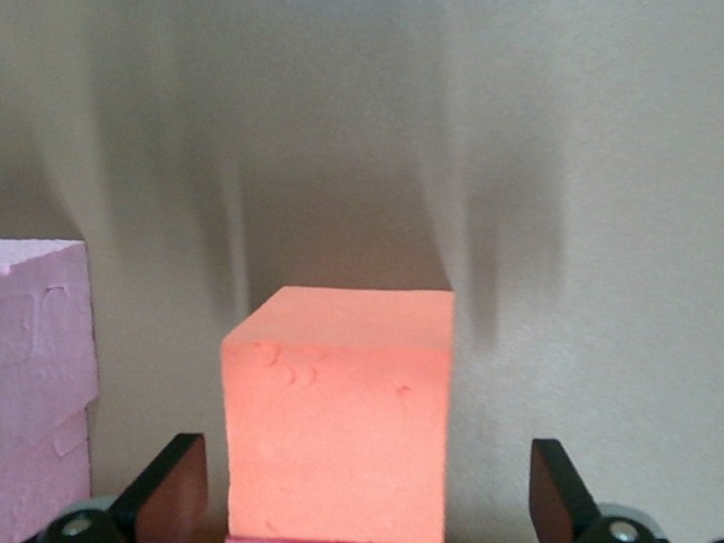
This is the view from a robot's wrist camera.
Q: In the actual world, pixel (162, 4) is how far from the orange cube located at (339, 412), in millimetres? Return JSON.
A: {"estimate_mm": 146}
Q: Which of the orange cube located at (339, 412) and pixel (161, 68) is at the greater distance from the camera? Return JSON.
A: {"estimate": "pixel (161, 68)"}
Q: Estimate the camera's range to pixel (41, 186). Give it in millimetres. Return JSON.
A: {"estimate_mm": 209}
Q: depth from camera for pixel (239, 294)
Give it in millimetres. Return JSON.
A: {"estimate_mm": 208}
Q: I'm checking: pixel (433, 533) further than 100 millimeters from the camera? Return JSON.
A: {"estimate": true}
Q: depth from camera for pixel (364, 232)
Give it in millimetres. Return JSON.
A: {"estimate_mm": 195}
